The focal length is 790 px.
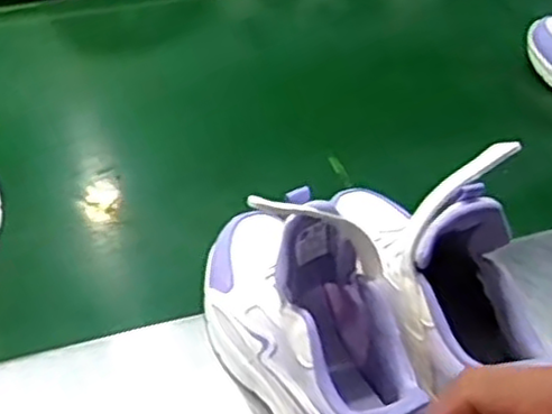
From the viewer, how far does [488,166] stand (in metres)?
0.510

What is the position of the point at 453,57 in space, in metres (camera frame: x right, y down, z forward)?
(0.198, -0.166, 0.880)

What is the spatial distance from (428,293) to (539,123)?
16.21 inches

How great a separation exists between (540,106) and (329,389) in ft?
1.655

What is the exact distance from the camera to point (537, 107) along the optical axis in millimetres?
849

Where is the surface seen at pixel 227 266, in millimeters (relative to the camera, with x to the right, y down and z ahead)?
(-36, 44, 586)

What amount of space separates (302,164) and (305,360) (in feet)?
1.114

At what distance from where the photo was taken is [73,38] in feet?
3.084

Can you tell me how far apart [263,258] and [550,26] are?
0.508m

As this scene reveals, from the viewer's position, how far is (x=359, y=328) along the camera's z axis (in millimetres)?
563

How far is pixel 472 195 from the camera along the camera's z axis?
49.9 cm

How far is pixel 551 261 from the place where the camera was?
659 mm

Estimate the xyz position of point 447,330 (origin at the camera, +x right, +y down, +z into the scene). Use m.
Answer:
(0.107, 0.077, 0.497)

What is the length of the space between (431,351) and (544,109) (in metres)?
0.438

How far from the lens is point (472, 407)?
13.44 inches

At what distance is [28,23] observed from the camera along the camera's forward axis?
956mm

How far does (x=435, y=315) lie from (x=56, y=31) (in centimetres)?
64.1

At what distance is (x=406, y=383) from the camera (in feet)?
1.525
